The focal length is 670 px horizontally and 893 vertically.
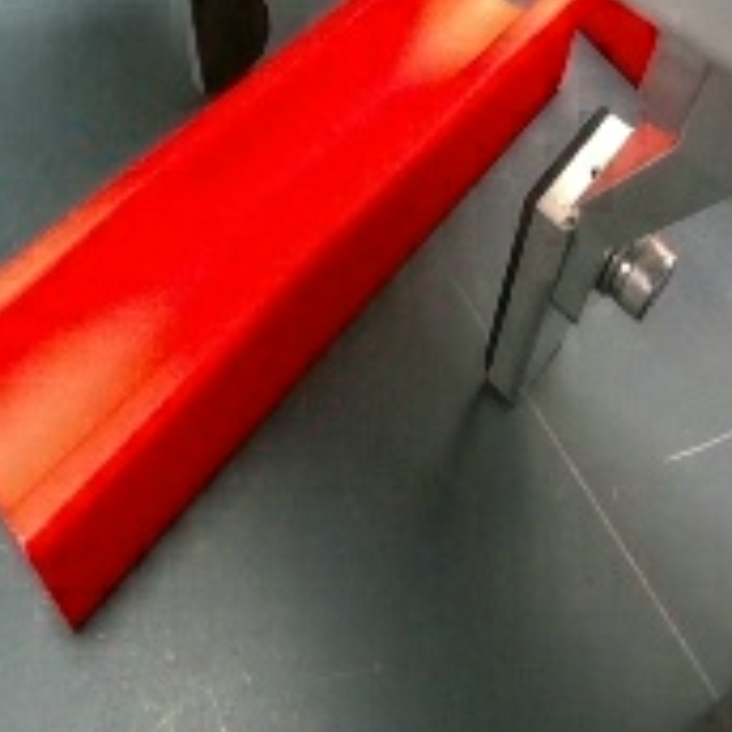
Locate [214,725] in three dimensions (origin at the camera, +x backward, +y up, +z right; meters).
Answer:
(-0.101, -0.041, -0.023)

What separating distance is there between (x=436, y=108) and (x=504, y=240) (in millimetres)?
28

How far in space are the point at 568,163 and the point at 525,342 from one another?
27 millimetres

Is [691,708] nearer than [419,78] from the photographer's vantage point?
Yes

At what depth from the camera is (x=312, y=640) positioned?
0.108m

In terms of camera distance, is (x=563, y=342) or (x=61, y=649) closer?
(x=61, y=649)

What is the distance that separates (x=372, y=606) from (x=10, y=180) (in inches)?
4.39

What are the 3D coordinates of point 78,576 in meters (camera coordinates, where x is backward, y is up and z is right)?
(-0.104, -0.025, -0.046)

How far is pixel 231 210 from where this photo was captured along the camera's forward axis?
0.128m

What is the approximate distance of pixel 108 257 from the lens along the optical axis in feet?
0.386

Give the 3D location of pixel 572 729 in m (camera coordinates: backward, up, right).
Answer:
(-0.104, -0.041, 0.031)

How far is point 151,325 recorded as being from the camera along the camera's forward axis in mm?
118

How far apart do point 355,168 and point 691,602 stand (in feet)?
0.288

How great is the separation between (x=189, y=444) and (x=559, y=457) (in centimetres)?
6.7

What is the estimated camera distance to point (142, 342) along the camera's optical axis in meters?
0.118

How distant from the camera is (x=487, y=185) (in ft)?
0.516

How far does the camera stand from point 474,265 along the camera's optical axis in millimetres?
146

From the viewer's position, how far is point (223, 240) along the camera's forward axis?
12.5cm

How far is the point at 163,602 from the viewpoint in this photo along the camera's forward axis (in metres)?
0.109

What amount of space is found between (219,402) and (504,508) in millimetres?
52

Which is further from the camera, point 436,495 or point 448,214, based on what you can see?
point 448,214
